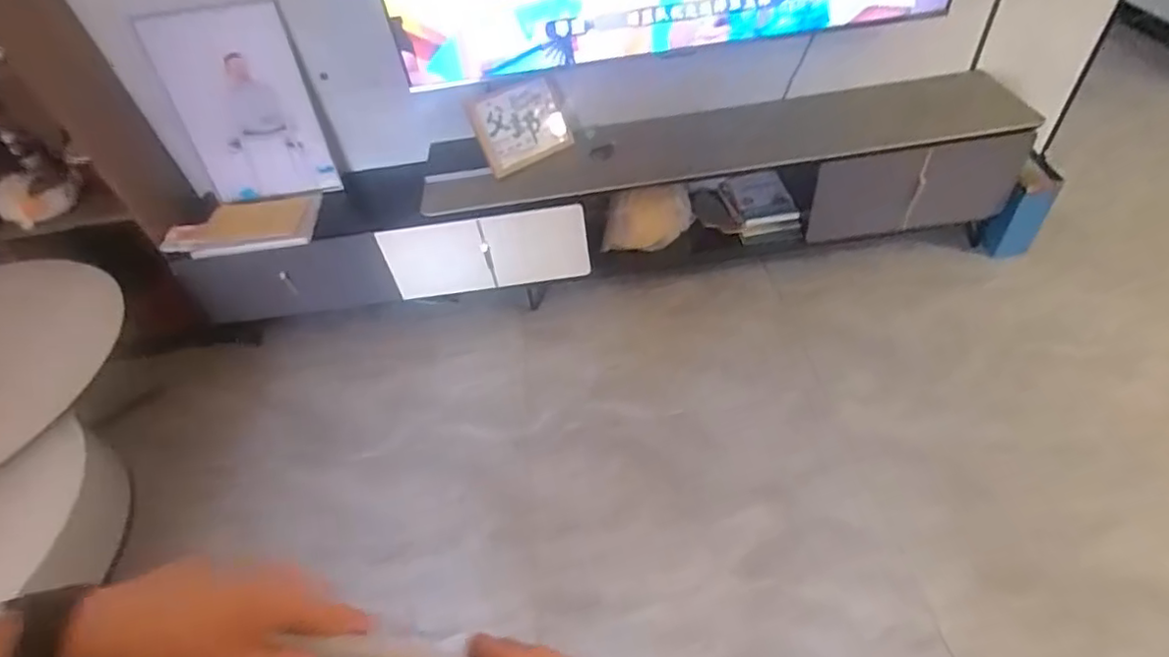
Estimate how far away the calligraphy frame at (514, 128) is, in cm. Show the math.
Edge pixels: (478, 142), (562, 110)
Physical size ≈ 25.1 cm
Size in the image = √((562 - 478)² + (142 - 110)²) = 90 px
Focal length ≈ 600 px
Distance from the camera = focal length · physical size / size in the image = 600 · 25.1 / 90 = 167.3 cm
